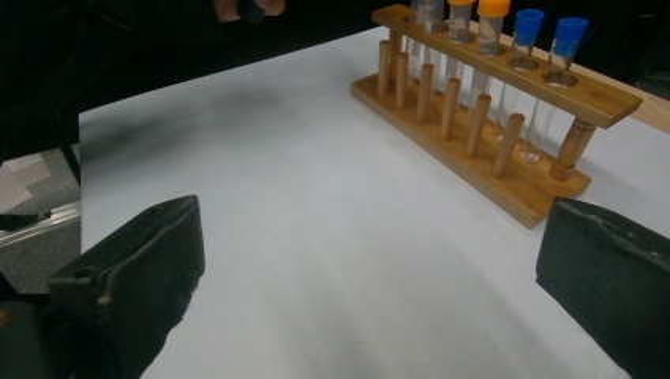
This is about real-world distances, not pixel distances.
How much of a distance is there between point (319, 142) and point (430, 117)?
11.1 cm

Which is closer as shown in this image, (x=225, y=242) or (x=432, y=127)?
(x=225, y=242)

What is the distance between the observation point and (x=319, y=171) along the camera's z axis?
313mm

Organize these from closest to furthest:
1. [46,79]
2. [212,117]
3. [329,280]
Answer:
1. [329,280]
2. [46,79]
3. [212,117]

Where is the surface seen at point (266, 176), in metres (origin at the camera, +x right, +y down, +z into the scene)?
(-0.062, -0.012, 0.313)

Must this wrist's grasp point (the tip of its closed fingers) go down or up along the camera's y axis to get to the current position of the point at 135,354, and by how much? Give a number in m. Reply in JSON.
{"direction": "down", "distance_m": 0.023}

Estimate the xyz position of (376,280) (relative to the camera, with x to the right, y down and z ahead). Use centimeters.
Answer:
(2.9, 6.2, 23.4)

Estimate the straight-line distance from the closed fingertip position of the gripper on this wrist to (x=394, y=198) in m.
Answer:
0.18

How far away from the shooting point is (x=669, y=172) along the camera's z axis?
0.28m

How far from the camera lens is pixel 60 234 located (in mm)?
1130

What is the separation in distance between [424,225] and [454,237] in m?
0.02

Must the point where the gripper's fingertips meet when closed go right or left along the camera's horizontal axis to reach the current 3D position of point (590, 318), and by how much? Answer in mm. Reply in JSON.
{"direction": "right", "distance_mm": 44}

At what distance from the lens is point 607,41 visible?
1.24 metres

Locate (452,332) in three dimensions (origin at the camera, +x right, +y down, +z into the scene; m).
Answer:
(0.071, 0.087, 0.206)

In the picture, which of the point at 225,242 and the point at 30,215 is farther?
the point at 30,215

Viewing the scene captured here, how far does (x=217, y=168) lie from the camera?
0.33 metres

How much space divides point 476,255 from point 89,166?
36.4 centimetres

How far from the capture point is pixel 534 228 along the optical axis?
25.6cm

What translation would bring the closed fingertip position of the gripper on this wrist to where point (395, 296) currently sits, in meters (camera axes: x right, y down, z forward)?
(0.031, 0.064, 0.112)

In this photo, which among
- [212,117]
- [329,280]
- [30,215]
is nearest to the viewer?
[329,280]

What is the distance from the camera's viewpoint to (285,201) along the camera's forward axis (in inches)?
11.42

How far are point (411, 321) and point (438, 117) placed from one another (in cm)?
20.0

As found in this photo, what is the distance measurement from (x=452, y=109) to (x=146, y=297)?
0.888 feet

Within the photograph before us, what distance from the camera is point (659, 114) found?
1.215 ft

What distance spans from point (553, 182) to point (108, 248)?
0.29 m

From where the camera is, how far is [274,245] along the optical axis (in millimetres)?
259

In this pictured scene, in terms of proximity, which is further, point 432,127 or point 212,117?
point 212,117
